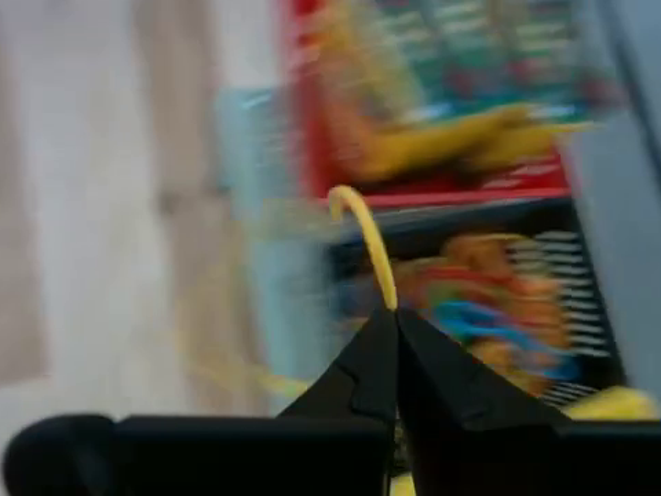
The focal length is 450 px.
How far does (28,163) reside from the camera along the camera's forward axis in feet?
1.161

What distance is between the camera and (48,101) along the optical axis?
1.204ft

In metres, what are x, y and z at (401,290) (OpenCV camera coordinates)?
(0.039, 0.023, 0.245)

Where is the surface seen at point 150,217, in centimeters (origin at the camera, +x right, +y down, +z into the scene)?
(-14.5, -2.5, 36.9)

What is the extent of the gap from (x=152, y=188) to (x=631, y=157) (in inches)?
76.48

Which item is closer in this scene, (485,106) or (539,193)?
(485,106)

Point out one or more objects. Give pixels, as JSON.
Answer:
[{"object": "yellow rubber band", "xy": [372, 240]}]

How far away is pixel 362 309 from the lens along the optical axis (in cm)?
23.8

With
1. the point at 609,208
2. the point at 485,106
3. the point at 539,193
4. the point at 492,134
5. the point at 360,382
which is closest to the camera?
the point at 360,382

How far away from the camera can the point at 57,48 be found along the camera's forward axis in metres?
0.377

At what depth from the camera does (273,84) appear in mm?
420

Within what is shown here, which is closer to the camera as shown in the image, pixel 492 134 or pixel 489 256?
pixel 492 134

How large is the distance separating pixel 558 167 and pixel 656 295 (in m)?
1.784

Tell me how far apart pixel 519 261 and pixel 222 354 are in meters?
0.236

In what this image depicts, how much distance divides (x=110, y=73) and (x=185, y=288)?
192 millimetres

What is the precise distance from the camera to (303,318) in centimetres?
24.6

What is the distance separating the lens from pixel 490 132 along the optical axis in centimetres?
20.9

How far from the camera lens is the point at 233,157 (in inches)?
9.98
